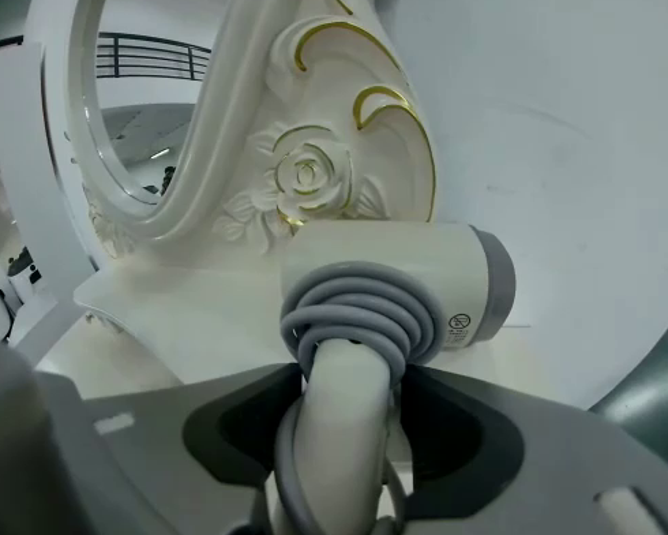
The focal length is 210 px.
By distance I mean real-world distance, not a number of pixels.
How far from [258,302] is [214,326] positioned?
0.149 feet

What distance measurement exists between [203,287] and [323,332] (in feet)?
0.688

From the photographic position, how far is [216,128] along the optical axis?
0.136m

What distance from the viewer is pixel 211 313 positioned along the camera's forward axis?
187mm

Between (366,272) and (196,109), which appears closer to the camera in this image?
(366,272)

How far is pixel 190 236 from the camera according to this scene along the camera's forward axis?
21.9 cm

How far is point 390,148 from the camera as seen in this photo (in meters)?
0.116

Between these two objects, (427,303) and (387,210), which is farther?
(387,210)

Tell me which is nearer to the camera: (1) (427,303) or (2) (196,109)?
(1) (427,303)

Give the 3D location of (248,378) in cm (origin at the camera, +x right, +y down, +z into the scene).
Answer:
(-3.2, 4.0, 6.8)

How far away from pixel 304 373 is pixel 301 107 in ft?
0.532

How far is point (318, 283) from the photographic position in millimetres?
86

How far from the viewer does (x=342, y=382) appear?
6.9 cm

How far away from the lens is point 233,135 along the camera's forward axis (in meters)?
0.140

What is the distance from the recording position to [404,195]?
0.127 metres

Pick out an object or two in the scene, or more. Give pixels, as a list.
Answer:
- grey cord [360,314]

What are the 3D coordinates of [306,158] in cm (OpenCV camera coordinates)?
(-2.0, -7.2, 12.9)

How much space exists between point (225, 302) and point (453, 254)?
7.99 inches
